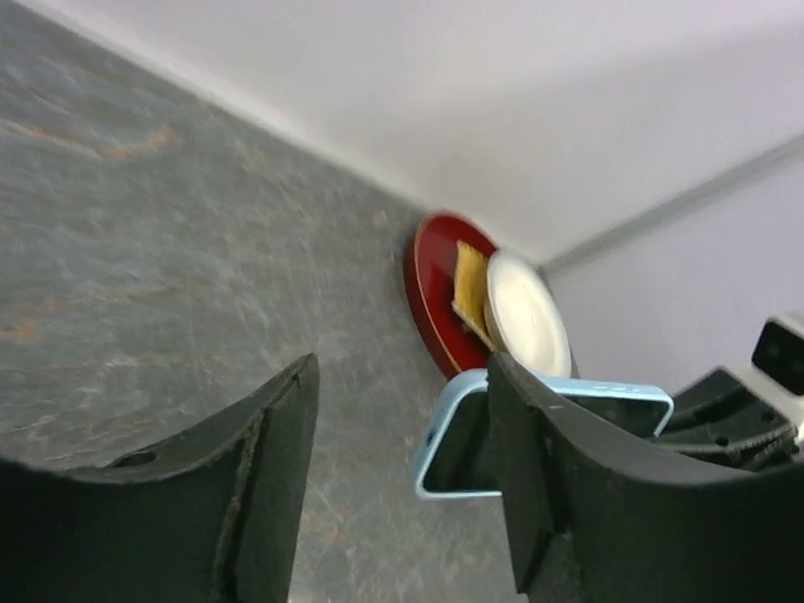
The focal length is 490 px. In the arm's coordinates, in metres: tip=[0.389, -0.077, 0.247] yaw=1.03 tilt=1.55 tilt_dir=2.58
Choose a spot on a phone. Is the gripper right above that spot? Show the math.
Phone: at (454, 461)
Spot straight below the gripper: (115, 514)
Offset right in the picture: about 0.093 m
Offset up in the picture: about 0.010 m
Picture right, in the arm's axes = (cos(yaw), sin(yaw)) = (cos(1.03), sin(1.03)) = (0.515, 0.857)
Picture up, in the arm's axes = (-sin(yaw), cos(yaw)) = (-0.857, 0.515)
Move = offset right * picture right + offset up * picture up = 0.093 * (0.515, 0.857) + 0.010 * (-0.857, 0.515) = (0.039, 0.085) m
Goal = tip + move = (0.389, -0.077) + (0.039, 0.085) = (0.428, 0.008) m
Distance to move = sqrt(0.039^2 + 0.085^2) = 0.094 m
Lined up (within 0.02 m)? 0.094 >= 0.02, so no
